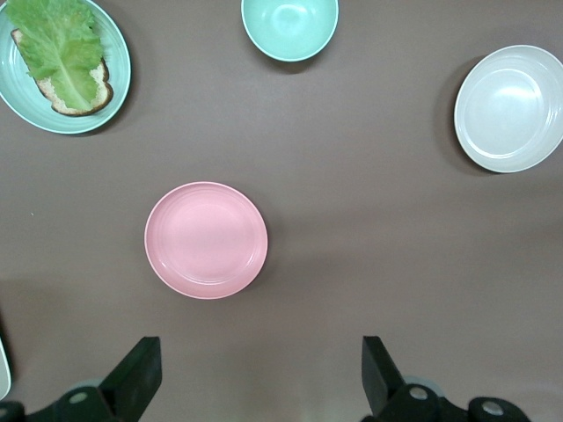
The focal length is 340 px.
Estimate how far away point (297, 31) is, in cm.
51.0
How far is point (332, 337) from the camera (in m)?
0.622
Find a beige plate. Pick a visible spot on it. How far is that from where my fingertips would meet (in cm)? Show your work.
Where the fingertips would meet: at (262, 343), depth ≈ 16.4 cm
Beige plate: at (510, 107), depth ≈ 55.2 cm
Forward = object depth - fingertip depth = 55.2 - 16.4 = 38.8 cm
Right of the fingertips ≈ 38.0 cm
Down from the fingertips ≈ -23.8 cm
Distance = √(forward² + right² + down²) = √(38.8² + 38.0² + (-23.8)²) = 59.3 cm
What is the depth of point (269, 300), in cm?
60.3
